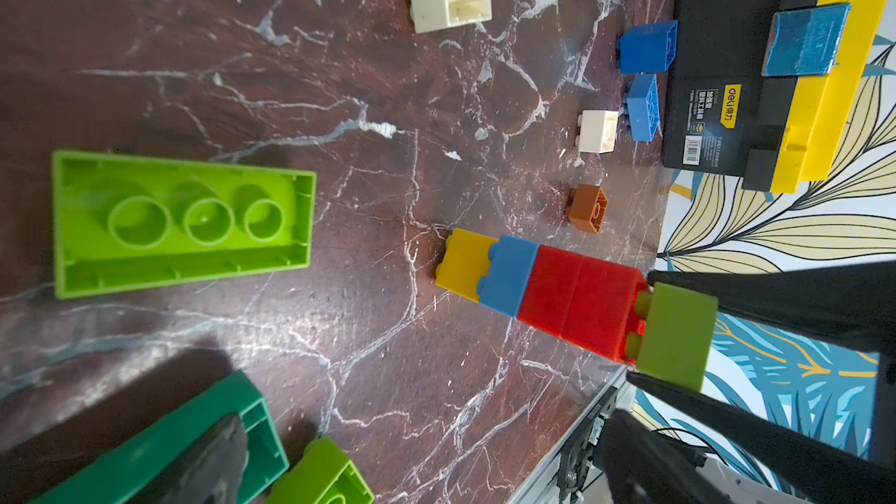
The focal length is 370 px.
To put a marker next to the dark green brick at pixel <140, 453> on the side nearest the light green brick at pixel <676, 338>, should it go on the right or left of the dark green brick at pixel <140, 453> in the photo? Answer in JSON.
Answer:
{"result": "right"}
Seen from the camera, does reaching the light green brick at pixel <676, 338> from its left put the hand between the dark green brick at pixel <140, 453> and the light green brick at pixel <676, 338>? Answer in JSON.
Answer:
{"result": "yes"}
